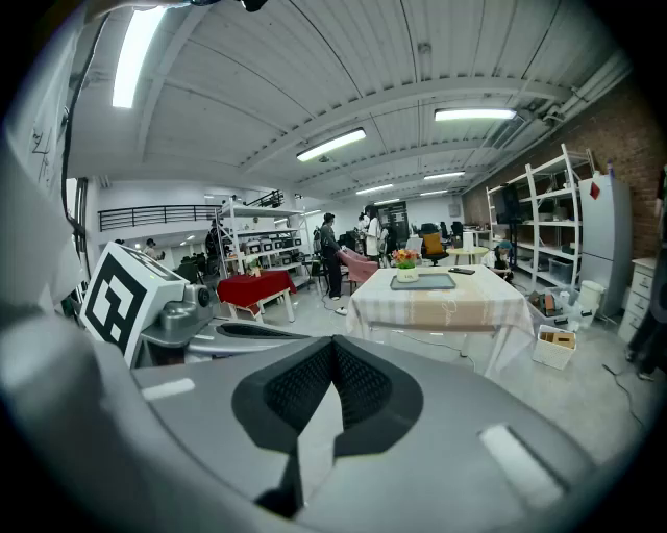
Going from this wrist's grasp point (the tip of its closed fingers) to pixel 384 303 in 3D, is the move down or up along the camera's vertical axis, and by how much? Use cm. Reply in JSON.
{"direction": "down", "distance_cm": 15.0}

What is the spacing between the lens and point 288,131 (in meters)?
2.023

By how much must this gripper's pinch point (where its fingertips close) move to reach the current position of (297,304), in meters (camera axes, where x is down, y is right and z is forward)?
(0.761, -0.676, 2.693)

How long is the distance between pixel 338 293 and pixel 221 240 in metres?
2.373

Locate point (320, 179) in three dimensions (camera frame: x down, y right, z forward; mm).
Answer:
(-2285, -400, 4151)

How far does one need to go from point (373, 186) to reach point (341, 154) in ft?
6.544

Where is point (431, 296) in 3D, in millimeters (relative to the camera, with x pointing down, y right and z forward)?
(163, 442, 641)

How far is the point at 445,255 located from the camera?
118.75 inches

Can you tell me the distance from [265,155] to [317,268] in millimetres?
2272

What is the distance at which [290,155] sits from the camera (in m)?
2.872

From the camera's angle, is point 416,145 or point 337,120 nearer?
point 337,120

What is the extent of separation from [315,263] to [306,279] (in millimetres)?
1218

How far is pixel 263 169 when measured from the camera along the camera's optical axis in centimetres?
319.3

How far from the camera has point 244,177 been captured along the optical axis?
304.9cm

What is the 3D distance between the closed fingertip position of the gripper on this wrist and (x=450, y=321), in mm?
719

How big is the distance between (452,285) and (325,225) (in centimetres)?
228.9

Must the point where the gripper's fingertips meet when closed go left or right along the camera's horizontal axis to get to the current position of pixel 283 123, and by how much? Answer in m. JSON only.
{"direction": "left", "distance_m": 0.753}

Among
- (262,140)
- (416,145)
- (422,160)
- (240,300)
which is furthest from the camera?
(422,160)

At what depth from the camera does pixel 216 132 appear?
1618mm

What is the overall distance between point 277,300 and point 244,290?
4.829 feet

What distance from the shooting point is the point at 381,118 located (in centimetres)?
199.3

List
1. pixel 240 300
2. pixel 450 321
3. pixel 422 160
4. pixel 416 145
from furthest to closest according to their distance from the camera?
pixel 422 160
pixel 416 145
pixel 240 300
pixel 450 321

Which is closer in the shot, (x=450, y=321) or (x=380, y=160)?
(x=450, y=321)

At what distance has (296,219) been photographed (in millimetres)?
4215

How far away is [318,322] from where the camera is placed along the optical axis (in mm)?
2084

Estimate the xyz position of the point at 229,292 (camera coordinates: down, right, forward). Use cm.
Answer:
(41.6, -137.6, 182.6)

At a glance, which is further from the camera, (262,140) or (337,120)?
(262,140)
